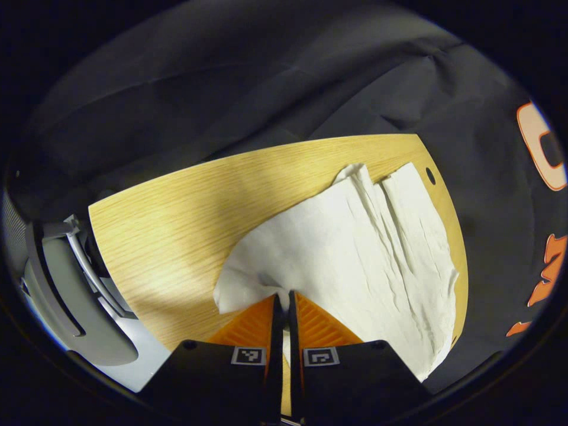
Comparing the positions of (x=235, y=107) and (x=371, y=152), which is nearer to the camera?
(x=371, y=152)

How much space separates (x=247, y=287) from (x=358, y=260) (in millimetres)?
130

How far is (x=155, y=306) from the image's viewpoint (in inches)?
3.91

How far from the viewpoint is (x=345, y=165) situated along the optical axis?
23.8cm

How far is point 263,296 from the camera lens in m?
0.132

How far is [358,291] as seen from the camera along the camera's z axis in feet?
0.604

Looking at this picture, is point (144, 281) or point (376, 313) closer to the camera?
point (144, 281)

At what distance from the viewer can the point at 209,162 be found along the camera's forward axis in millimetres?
151

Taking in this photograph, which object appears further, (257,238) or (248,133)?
(248,133)

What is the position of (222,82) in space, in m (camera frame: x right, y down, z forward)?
(-0.158, -0.378, 0.354)

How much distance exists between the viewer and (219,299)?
123 mm

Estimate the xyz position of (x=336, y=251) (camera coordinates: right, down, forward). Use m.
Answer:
(0.054, 0.045, 0.186)

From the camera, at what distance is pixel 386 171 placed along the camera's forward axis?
0.293m

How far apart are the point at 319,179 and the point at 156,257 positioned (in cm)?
18.2

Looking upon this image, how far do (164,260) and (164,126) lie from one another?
1.580 feet

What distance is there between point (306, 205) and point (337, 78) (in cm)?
55.1

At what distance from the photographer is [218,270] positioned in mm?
131

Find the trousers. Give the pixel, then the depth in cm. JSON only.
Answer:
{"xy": [357, 248], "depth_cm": 20.1}

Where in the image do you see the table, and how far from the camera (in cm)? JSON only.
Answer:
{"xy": [167, 236], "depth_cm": 12.1}
